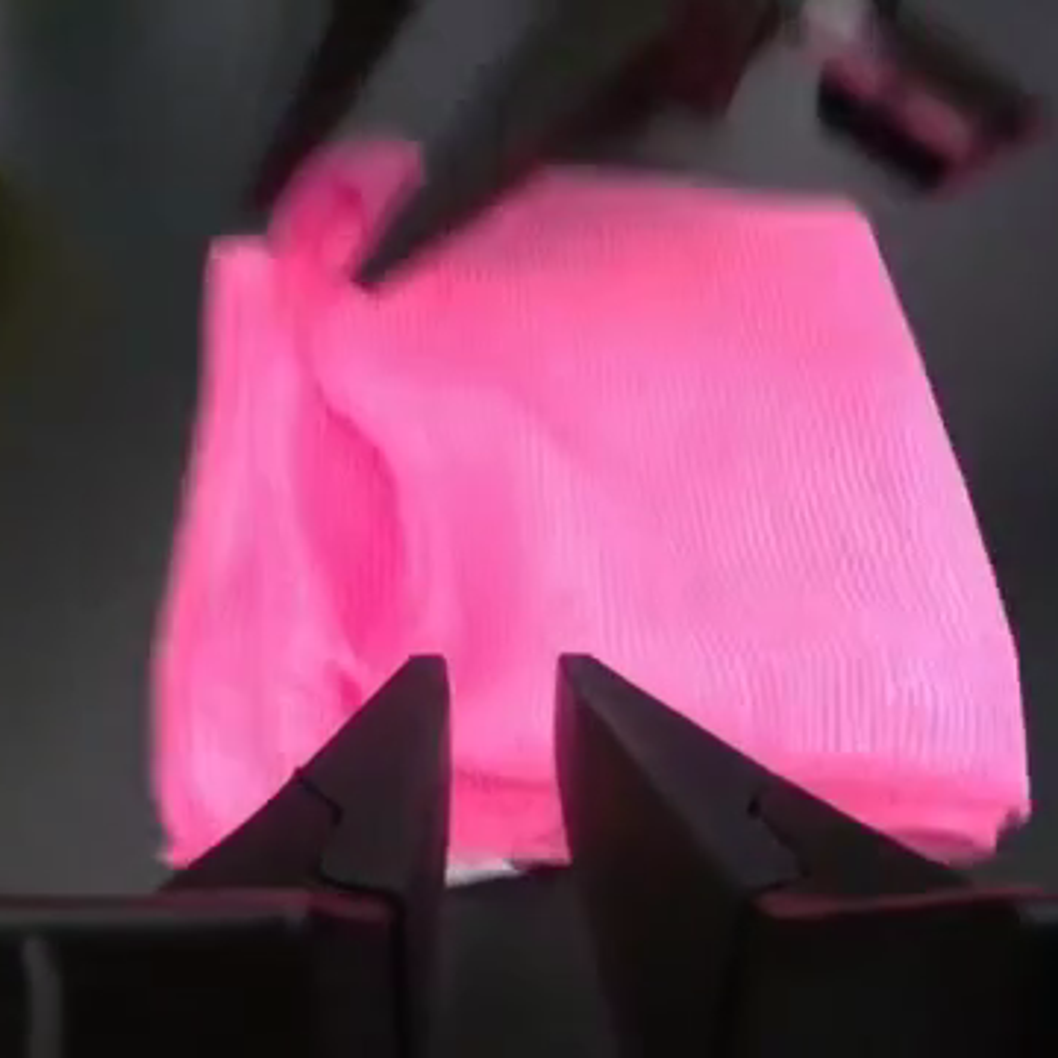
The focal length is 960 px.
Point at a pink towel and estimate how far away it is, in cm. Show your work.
Position in the image: (589, 445)
Endpoints: (187, 504), (966, 498)
Size in the image = sqrt((966 - 187)**2 + (504 - 498)**2) = 779 px
Physical size ~ 15.4 cm
Depth = focal length * physical size / size in the image = 960 * 15.4 / 779 = 19.0 cm
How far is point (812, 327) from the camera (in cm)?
20.6
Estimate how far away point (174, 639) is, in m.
0.181
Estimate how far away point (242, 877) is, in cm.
5.9
